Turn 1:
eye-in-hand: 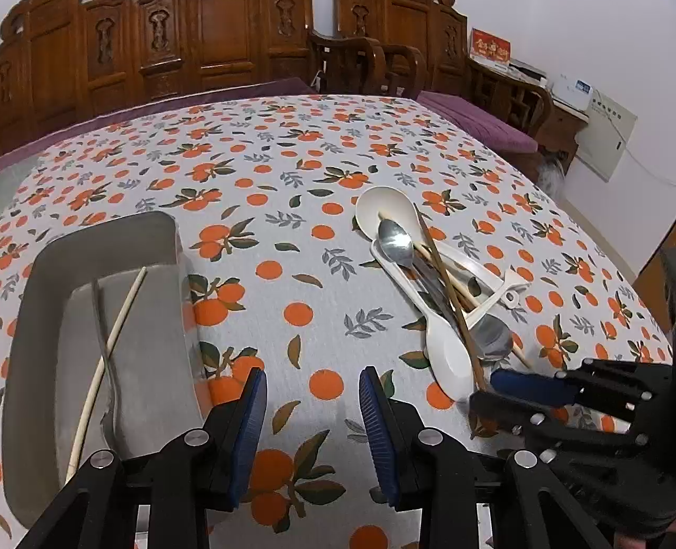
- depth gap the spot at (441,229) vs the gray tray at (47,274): 155 mm
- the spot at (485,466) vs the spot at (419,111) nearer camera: the spot at (485,466)
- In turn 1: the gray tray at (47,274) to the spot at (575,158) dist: 2089 mm
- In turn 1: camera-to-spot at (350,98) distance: 646 mm
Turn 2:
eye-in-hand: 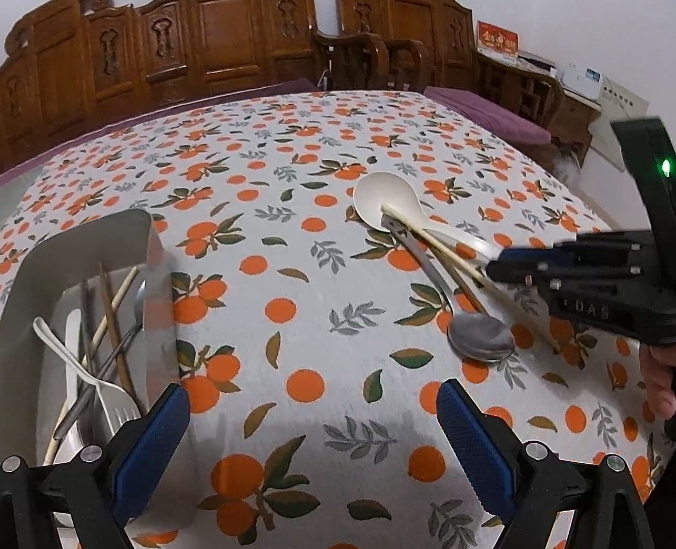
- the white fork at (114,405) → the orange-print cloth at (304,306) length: 135 mm
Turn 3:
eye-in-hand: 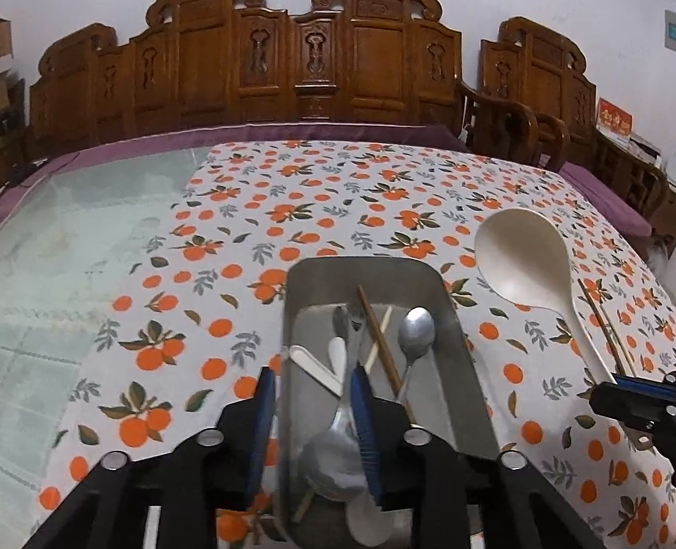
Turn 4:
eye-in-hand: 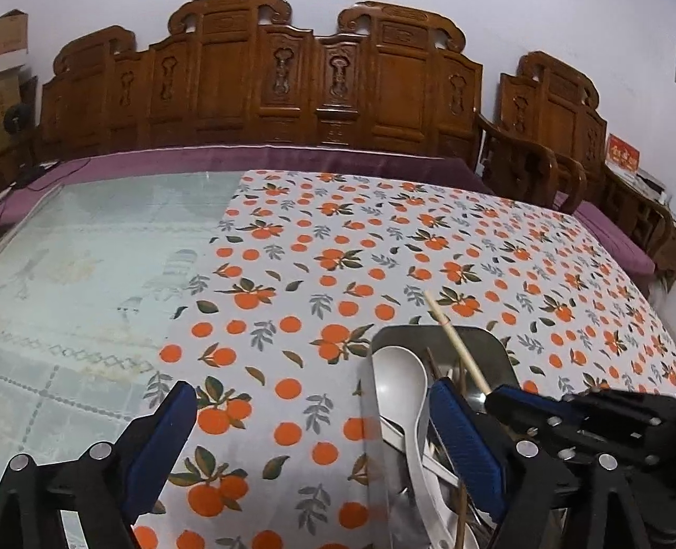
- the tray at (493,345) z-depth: 256 mm
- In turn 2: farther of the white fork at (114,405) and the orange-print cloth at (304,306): the orange-print cloth
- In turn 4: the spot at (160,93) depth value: 1053 mm
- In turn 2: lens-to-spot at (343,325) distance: 205 mm
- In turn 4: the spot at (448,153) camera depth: 1216 mm
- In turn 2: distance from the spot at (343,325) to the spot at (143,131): 535 mm
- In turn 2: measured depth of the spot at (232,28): 917 mm
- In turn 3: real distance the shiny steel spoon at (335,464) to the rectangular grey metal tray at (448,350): 120 mm
